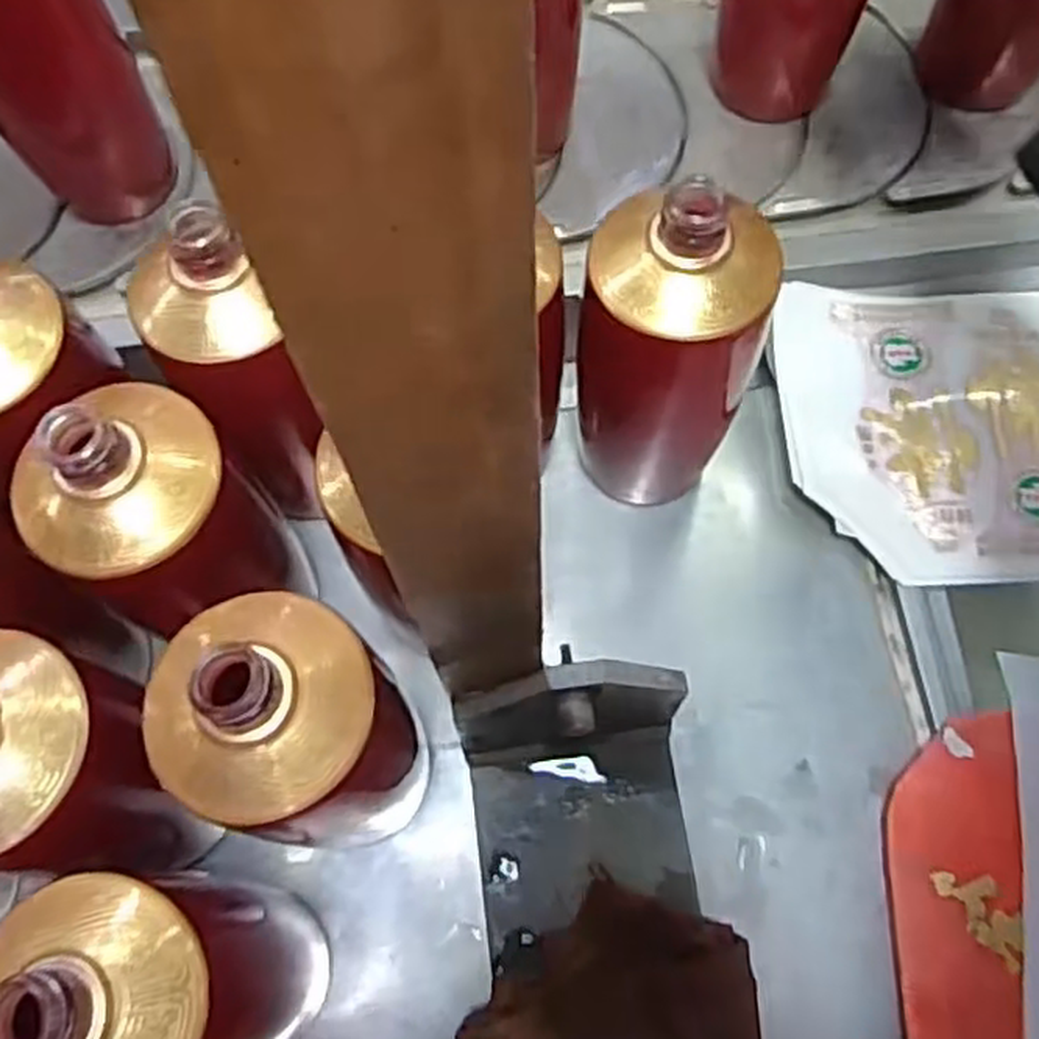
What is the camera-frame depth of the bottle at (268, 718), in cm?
37.6
